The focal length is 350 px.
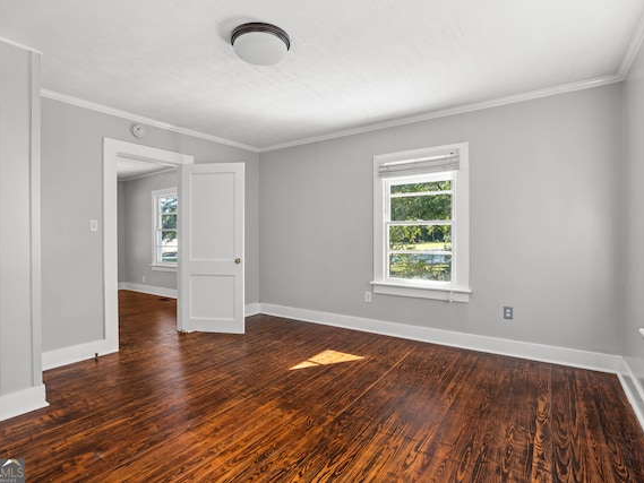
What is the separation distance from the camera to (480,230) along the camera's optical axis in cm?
363

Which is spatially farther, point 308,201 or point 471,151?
point 308,201

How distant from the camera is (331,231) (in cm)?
471

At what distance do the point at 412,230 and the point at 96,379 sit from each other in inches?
134

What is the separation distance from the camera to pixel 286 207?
5099mm

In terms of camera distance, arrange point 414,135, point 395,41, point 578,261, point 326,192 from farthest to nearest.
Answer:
point 326,192 → point 414,135 → point 578,261 → point 395,41

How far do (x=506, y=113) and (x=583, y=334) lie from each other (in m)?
2.15

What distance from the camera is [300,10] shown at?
2.07 m

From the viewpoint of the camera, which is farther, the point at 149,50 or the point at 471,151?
the point at 471,151

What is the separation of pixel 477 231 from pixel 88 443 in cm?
358

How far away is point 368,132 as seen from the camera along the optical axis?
435cm

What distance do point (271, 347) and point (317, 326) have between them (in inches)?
40.1

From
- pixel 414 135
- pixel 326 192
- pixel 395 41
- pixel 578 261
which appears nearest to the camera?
pixel 395 41

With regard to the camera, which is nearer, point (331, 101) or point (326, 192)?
point (331, 101)

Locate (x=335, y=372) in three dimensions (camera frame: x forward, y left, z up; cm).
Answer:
(306, -11, -114)

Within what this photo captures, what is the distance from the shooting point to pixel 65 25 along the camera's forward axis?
219 centimetres

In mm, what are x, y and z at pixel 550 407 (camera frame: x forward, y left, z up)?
(2433, -1550, -1130)

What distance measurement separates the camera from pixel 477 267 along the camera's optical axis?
3660 mm

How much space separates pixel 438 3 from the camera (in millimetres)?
2036

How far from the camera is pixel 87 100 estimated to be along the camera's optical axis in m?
3.36

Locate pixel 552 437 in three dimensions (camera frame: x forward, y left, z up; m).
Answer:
(2.08, -1.34, -1.14)

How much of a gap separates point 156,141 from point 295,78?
2028mm

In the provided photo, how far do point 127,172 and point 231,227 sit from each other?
4.26 meters
